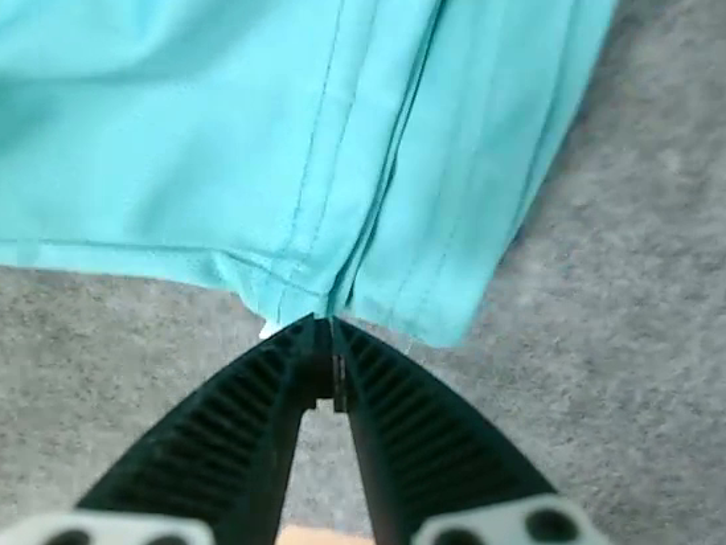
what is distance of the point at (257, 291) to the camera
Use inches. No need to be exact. Looks like 6 in.
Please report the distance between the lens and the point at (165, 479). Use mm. The depth is 88 mm.
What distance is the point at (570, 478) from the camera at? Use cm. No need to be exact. Around 23 cm.
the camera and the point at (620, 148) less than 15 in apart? yes
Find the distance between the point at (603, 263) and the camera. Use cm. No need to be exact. That's 17 cm.
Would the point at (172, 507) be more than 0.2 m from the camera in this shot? no
